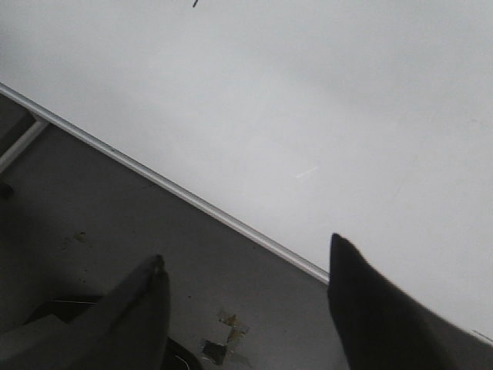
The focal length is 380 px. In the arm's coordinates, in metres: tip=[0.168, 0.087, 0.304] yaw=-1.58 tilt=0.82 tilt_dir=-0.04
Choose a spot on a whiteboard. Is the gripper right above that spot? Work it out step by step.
Whiteboard: pixel (347, 92)
Where the gripper would land: (240, 359)
Offset right in the picture ≈ 0.100 m
Offset up in the picture ≈ 0.211 m
Picture right, in the arm's axes = (cos(yaw), sin(yaw)) = (cos(-1.58), sin(-1.58)) = (-0.009, -1.000)
Picture up, in the arm's axes = (-sin(yaw), cos(yaw)) = (1.000, -0.009)
Move = offset right · picture right + offset up · picture up = 0.100 · (-0.009, -1.000) + 0.211 · (1.000, -0.009) = (0.210, -0.102) m
New position = tip + move = (0.168, 0.087) + (0.210, -0.102) = (0.378, -0.015) m
Length of the move = √(0.210² + (-0.102)²) = 0.233 m
Lined up (within 0.02 m)? 0.233 ≥ 0.02, so no
